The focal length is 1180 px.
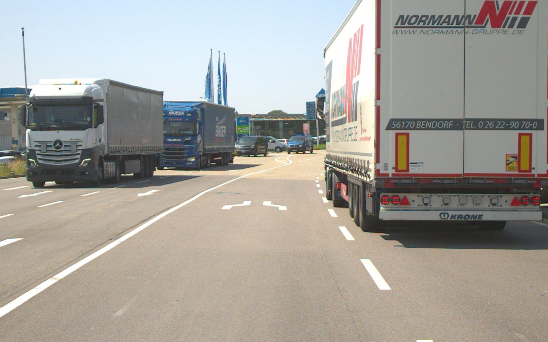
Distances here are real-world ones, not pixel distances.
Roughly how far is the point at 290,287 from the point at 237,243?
5.17 meters

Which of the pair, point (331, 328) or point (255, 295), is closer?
point (331, 328)

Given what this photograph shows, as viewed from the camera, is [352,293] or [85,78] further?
[85,78]

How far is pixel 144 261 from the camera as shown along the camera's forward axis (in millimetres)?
14913

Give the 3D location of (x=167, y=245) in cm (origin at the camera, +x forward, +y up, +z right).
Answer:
(1721, -109, -157)

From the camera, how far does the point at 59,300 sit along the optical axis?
11204 millimetres

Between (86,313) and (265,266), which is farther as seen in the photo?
(265,266)

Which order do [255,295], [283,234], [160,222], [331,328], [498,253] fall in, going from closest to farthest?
[331,328] < [255,295] < [498,253] < [283,234] < [160,222]

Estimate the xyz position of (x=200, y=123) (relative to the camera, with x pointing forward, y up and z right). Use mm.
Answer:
(69298, 2769, -4358)

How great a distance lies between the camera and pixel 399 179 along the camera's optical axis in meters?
16.2

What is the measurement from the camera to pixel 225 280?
12911 mm

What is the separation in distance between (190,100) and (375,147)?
53810 millimetres

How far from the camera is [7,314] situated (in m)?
10.2

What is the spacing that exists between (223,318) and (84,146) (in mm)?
31943

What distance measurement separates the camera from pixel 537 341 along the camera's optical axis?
29.8 ft

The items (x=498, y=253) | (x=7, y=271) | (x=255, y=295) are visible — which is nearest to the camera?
(x=255, y=295)

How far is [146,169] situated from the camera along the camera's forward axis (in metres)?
50.0

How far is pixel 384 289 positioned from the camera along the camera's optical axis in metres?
12.3

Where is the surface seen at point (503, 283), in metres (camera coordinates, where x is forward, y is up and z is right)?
(12.70, -1.21, 2.47)

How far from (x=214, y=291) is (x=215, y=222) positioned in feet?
33.3

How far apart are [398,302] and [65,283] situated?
11.8 feet

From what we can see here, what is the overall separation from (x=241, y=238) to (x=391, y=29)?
441 centimetres

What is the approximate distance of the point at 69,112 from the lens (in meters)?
43.4
